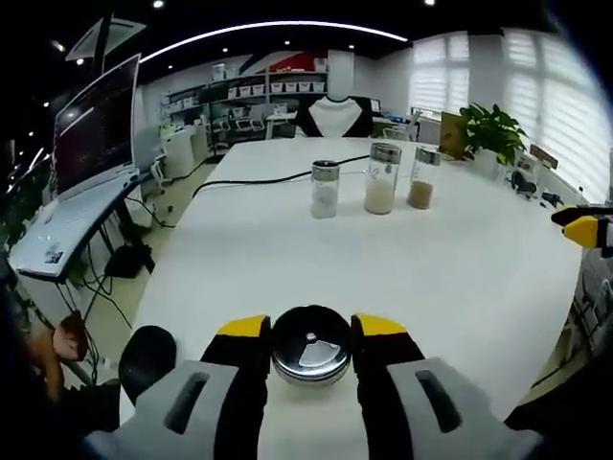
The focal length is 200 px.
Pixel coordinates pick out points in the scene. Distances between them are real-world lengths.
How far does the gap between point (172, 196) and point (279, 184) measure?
2404mm

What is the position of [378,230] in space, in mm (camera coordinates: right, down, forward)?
(105, 3, 312)

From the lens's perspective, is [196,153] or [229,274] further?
[196,153]

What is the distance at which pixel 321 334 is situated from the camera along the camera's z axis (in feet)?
0.310

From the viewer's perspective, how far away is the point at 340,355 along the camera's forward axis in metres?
0.085

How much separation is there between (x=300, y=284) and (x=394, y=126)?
3011 millimetres

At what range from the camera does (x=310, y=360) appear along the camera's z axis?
0.083 m

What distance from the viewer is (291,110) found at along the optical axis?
403.7 cm

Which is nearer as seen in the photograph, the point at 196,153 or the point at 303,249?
the point at 303,249

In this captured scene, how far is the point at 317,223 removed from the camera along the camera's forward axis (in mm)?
327

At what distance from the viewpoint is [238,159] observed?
0.659m

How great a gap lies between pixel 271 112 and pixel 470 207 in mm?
4195

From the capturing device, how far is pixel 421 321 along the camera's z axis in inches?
6.94

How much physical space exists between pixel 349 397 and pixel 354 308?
96 mm

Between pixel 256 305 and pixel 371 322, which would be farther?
pixel 256 305

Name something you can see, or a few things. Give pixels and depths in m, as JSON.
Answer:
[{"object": "seasoning bottle", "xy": [310, 343], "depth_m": 0.091}]

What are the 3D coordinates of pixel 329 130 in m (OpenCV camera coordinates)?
(0.090, -0.568, 1.079)

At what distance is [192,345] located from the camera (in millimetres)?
149
